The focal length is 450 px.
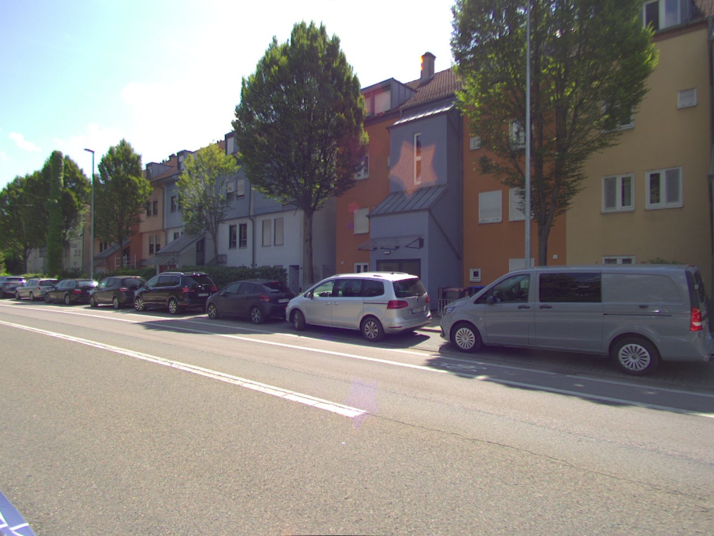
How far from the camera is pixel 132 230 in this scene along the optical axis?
36.6 m

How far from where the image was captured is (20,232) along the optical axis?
41.0m

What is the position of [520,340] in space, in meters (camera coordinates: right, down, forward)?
(3.35, 1.45, 9.34)

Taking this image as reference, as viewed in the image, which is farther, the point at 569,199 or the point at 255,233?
the point at 255,233

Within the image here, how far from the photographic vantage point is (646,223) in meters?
14.9

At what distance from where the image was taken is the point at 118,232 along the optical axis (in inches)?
1247

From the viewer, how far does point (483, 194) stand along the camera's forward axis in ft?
60.8

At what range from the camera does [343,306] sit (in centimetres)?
1217

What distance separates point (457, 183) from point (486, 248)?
2.96 meters

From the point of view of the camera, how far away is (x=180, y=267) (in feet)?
90.4

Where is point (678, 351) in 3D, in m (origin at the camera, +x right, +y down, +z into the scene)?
(5.33, 1.36, 7.68)

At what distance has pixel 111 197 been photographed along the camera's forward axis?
3025 centimetres

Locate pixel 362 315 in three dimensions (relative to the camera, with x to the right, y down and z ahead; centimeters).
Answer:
(14, 121, 1172)

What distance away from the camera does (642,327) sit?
794cm

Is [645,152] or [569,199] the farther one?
[645,152]

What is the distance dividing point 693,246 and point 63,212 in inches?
1664

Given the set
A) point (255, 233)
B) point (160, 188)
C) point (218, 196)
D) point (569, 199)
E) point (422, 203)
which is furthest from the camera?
point (160, 188)

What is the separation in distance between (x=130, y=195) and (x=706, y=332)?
3270 centimetres

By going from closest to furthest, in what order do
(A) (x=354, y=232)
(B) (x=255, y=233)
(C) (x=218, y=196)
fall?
(A) (x=354, y=232)
(C) (x=218, y=196)
(B) (x=255, y=233)

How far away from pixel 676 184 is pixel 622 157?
1800mm

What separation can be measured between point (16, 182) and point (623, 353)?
5042 cm

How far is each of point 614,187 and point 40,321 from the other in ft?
64.9

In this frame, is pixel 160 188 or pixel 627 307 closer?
pixel 627 307
